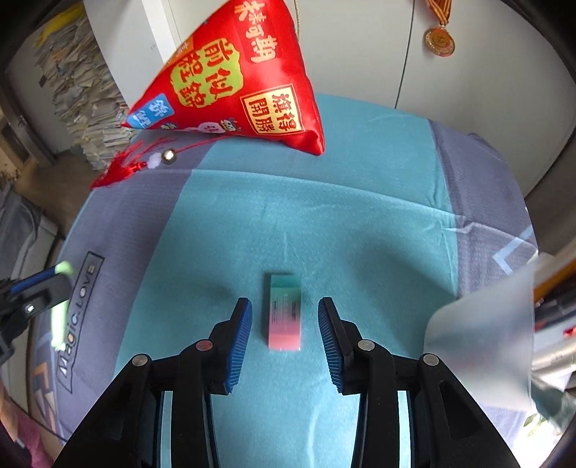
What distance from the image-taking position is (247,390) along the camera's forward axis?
0.12m

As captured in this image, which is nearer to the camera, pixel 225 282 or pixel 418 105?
pixel 225 282

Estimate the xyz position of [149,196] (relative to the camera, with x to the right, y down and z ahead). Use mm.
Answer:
(-142, -52, 195)

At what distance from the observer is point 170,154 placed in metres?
0.21

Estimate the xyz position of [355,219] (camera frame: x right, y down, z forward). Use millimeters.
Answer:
(53, -21, 163)

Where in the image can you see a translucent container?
(482, 342)

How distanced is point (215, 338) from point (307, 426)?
89 mm

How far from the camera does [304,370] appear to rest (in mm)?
123

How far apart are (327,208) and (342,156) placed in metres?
0.07

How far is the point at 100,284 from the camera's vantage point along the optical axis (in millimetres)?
157

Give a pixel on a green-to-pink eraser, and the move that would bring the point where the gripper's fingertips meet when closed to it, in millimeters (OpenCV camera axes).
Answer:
[284,311], offset (-2, 3, 2)

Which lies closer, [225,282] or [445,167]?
[225,282]

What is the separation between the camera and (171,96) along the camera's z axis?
0.14 m

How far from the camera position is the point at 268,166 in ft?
0.64

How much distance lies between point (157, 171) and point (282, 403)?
0.25 meters

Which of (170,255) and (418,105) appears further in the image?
(418,105)

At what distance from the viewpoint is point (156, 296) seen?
5.93 inches

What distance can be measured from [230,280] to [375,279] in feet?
0.33

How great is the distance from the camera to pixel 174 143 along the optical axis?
0.23 m
